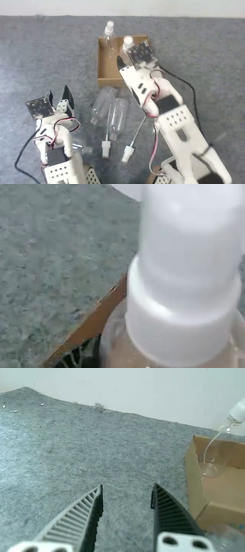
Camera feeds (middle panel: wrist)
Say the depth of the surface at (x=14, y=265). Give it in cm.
40.4 centimetres
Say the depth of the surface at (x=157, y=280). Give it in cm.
8.2 centimetres
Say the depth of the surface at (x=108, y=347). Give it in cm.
11.8 centimetres
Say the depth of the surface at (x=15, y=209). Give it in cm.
46.9 centimetres
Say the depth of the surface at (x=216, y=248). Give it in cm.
7.1 centimetres
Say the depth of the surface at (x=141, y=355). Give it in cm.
10.6 centimetres
